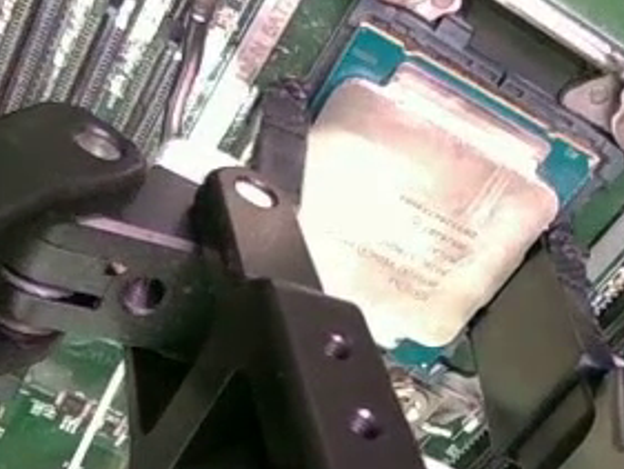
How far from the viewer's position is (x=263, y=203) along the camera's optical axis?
0.110 meters

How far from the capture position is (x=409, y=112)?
0.444 ft

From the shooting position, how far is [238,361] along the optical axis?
8.8 centimetres

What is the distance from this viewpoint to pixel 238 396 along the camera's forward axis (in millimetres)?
88

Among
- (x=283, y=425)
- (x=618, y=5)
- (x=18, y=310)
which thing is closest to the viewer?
(x=283, y=425)

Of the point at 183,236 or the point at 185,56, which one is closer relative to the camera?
the point at 183,236

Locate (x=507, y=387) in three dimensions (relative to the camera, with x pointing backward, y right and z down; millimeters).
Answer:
(-138, 31, 24)

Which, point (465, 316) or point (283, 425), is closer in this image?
point (283, 425)

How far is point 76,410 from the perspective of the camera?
189 mm

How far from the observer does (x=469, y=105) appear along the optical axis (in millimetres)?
139

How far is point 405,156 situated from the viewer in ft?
0.454

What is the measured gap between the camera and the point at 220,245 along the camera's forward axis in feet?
0.332

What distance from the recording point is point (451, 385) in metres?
0.171

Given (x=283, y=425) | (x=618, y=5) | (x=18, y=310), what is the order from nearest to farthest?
1. (x=283, y=425)
2. (x=18, y=310)
3. (x=618, y=5)

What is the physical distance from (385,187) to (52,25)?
58 mm

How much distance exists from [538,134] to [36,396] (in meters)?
0.117

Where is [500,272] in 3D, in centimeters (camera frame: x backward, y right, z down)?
(-14.9, 3.2, 0.6)

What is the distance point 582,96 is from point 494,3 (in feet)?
0.068

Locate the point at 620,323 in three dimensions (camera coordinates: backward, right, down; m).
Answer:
(-0.164, 0.058, 0.017)

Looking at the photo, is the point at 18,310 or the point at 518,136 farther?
the point at 518,136

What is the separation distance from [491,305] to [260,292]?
7.5 cm

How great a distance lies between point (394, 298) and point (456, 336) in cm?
2.0

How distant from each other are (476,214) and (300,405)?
0.248ft
